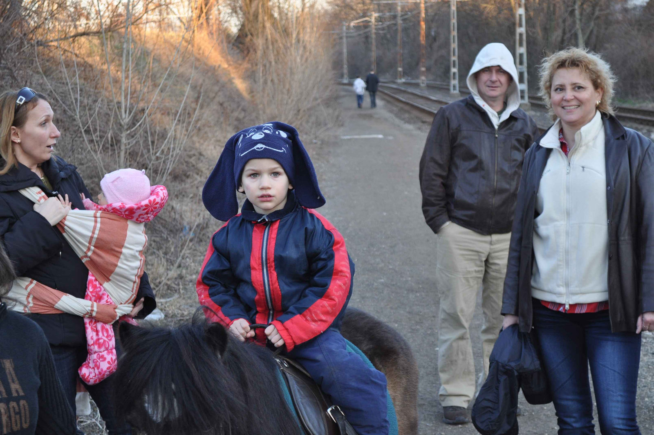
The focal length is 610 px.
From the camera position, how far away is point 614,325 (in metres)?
2.99

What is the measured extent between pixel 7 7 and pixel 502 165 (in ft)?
16.0

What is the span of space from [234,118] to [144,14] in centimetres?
1186

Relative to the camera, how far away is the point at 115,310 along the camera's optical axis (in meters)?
3.14

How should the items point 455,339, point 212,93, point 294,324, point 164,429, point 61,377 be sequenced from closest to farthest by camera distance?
point 164,429
point 294,324
point 61,377
point 455,339
point 212,93

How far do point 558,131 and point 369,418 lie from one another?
1884 mm

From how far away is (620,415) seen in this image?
301cm

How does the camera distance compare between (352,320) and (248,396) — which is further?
(352,320)

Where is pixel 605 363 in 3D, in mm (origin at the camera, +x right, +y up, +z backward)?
(1404, -735, -3084)

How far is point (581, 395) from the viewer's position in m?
3.26

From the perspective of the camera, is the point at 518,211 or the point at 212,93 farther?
the point at 212,93

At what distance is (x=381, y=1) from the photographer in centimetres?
6538

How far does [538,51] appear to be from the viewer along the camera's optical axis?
44.1 m

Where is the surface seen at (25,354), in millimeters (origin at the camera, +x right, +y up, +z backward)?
(-1060, -482, -2145)

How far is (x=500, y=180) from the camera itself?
14.4 feet

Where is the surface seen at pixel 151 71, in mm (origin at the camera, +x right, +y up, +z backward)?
(-1950, 1624, -6801)

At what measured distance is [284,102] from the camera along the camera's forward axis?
58.0ft

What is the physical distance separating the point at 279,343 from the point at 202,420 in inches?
26.6

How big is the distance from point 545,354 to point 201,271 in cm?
190

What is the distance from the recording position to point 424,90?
48.0m

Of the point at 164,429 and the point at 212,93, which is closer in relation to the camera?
the point at 164,429

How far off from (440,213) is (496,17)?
164ft

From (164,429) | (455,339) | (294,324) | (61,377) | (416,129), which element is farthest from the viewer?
(416,129)
